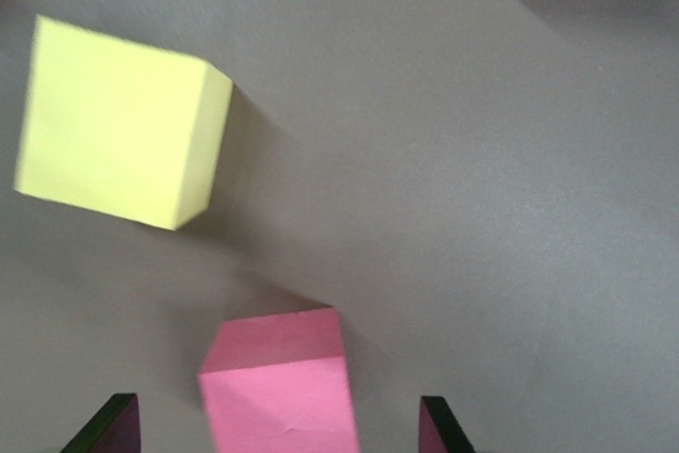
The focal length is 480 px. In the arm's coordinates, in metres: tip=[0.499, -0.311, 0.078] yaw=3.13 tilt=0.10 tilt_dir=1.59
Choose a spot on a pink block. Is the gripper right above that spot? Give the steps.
Pink block: at (273, 379)
Spot straight below the gripper: (282, 385)
Offset right in the image ≈ -0.003 m
Offset up in the image ≈ 0.002 m
Image right, in the arm's axes = (cos(yaw), sin(yaw)) = (cos(3.13), sin(3.13)) = (-1.000, 0.012)
Image up, in the arm's axes = (-sin(yaw), cos(yaw)) = (-0.012, -1.000)
Move = offset right × image right + offset up × image up = -0.003 × (-1.000, 0.012) + 0.002 × (-0.012, -1.000) = (0.003, -0.002) m
Target = tip + move = (0.499, -0.311) + (0.003, -0.002) = (0.502, -0.313) m
Distance to move = √(0.003² + (-0.002)²) = 0.004 m
Lined up (within 0.02 m)? 0.004 < 0.02, so yes
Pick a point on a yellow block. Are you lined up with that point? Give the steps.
Yellow block: at (123, 127)
Spot straight below the gripper: (282, 385)
Offset right in the image ≈ -0.053 m
Offset up in the image ≈ 0.101 m
Image right, in the arm's axes = (cos(yaw), sin(yaw)) = (cos(3.13), sin(3.13)) = (-1.000, 0.012)
Image up, in the arm's axes = (-sin(yaw), cos(yaw)) = (-0.012, -1.000)
Move = offset right × image right + offset up × image up = -0.053 × (-1.000, 0.012) + 0.101 × (-0.012, -1.000) = (0.052, -0.102) m
Target = tip + move = (0.499, -0.311) + (0.052, -0.102) = (0.551, -0.413) m
Distance to move = √(0.052² + (-0.102)²) = 0.114 m
Lined up (within 0.02 m)? 0.114 ≥ 0.02, so no
